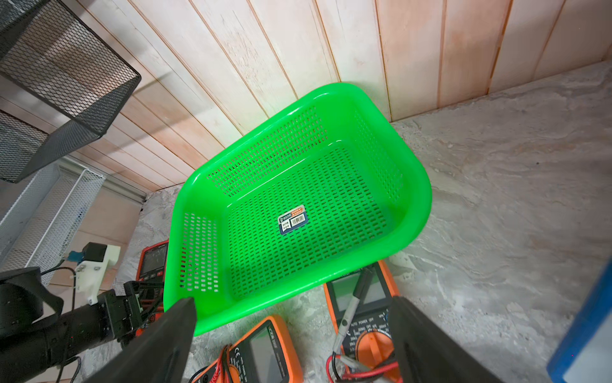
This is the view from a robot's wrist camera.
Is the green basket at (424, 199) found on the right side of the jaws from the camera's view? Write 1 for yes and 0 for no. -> 1
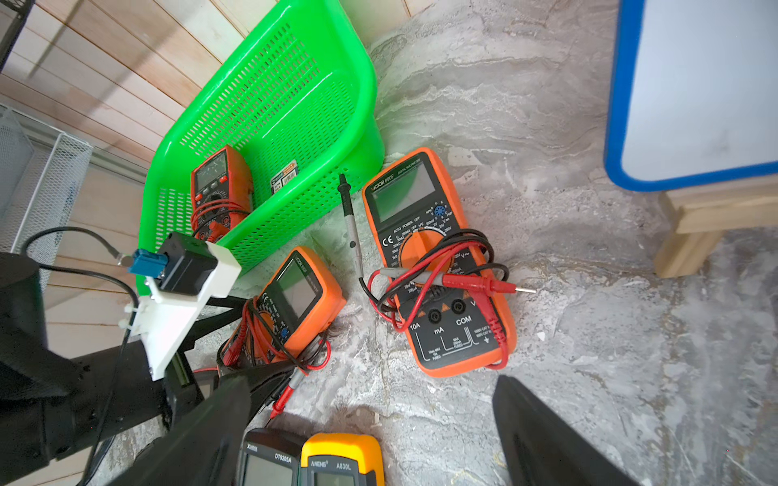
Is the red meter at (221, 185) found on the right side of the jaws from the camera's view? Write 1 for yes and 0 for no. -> 0
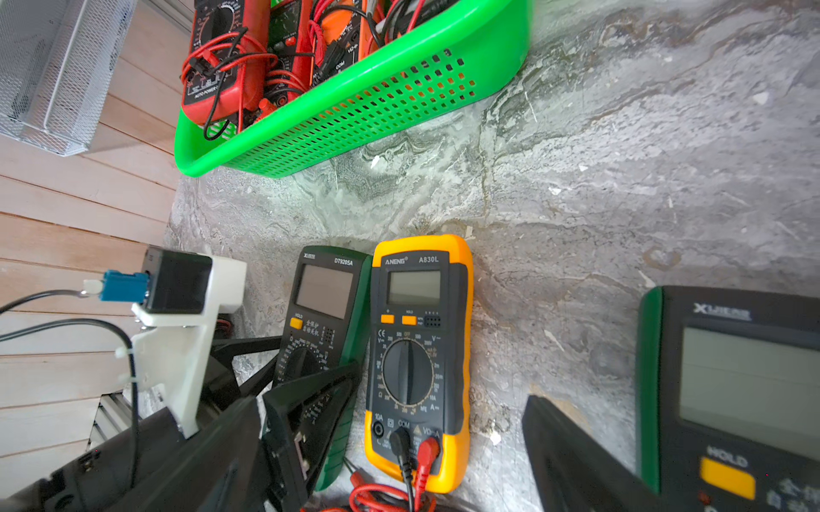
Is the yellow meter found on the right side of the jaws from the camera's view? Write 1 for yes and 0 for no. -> 1
